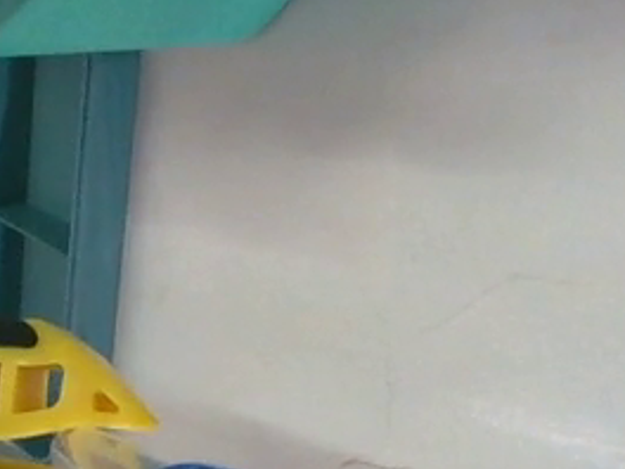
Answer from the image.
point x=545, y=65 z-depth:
27.2 cm
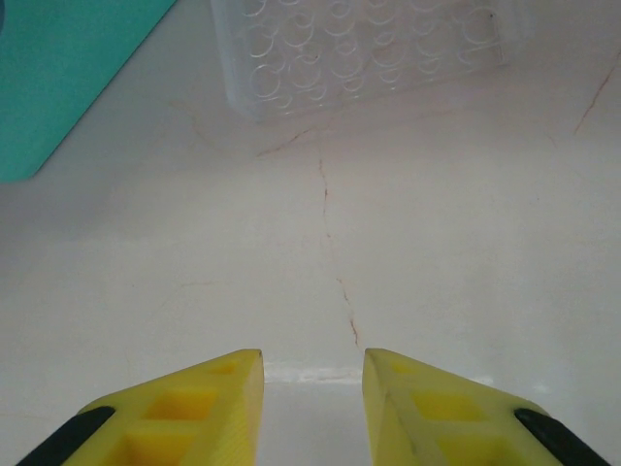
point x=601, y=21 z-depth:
17.3 cm
